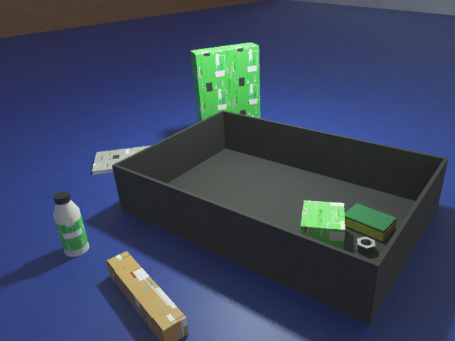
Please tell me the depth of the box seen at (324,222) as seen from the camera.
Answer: 79.1 cm
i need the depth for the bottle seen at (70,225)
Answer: 81.0 cm
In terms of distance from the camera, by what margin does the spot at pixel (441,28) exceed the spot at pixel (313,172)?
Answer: 157.8 cm
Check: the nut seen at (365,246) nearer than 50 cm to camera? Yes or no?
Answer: No
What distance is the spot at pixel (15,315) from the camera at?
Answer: 71.2 cm
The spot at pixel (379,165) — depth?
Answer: 96.3 cm
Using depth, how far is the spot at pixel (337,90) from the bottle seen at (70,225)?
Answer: 122.4 cm
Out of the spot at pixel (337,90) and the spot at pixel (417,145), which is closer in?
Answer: The spot at pixel (417,145)
